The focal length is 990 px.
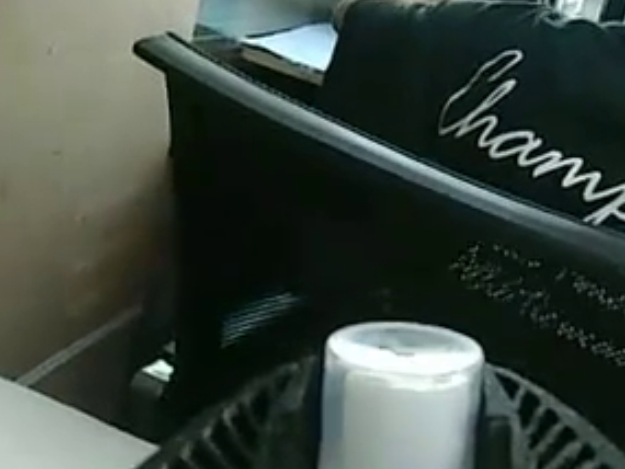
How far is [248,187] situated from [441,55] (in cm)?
19.8

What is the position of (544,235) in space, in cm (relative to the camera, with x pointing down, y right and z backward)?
(0.1, 12.1, -50.7)

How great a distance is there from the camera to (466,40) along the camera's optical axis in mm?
742

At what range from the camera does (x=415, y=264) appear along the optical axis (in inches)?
24.45

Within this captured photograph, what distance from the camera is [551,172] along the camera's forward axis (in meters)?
0.690

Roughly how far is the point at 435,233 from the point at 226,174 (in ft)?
0.477

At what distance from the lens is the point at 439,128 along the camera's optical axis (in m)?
0.731

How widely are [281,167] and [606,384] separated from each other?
0.247 metres

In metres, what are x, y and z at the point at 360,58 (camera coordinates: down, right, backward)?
(-0.140, 0.038, -0.782)

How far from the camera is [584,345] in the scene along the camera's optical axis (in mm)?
604

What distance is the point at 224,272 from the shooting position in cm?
70.0

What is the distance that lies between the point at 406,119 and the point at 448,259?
17.4 centimetres

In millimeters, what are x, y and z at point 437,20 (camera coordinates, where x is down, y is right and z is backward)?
(-165, 96, -757)

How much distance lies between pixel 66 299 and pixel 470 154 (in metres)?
0.811

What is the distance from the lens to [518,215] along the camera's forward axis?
51.5cm

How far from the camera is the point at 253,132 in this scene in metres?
0.608

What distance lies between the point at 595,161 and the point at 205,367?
1.055 ft

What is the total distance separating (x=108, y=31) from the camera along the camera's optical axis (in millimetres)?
1288
